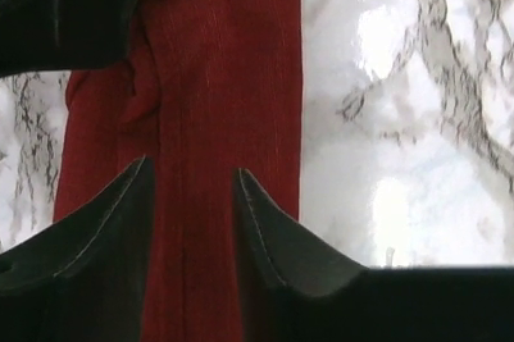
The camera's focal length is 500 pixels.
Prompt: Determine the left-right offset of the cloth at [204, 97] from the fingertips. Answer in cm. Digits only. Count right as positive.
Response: +0.4

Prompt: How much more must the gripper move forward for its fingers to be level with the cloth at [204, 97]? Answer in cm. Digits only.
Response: 4.5

